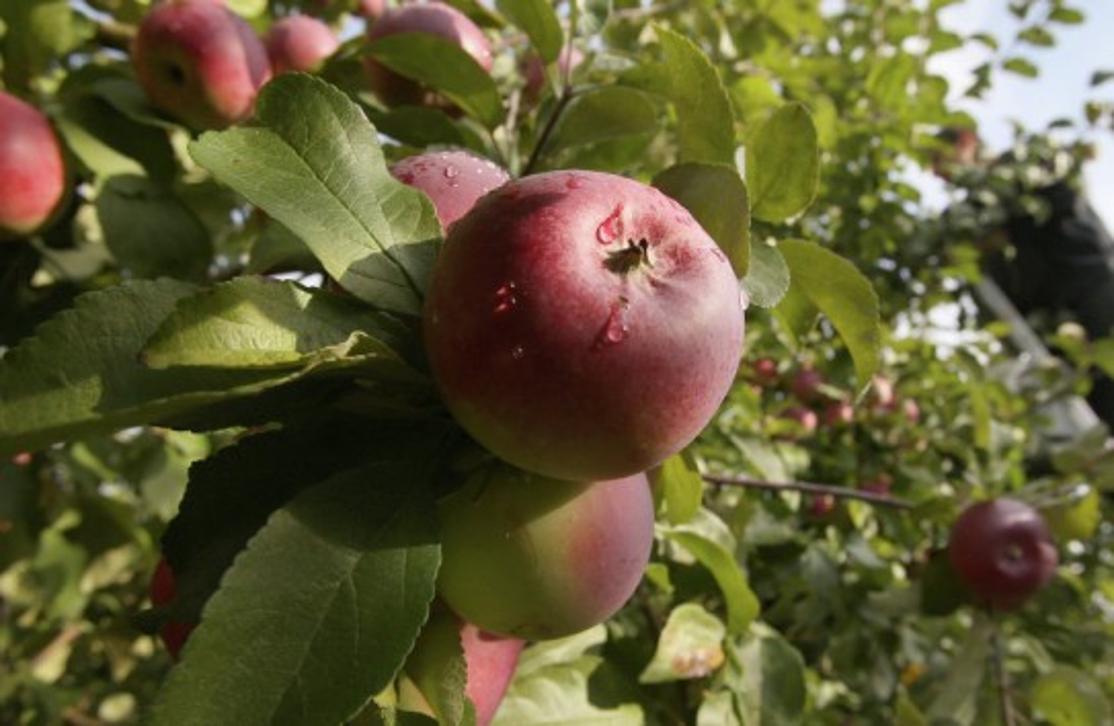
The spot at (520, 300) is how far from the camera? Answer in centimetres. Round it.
36
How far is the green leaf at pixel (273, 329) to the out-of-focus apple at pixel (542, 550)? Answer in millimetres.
101
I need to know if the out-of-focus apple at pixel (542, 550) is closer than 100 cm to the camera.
Yes
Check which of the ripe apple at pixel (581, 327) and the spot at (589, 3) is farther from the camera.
spot at (589, 3)
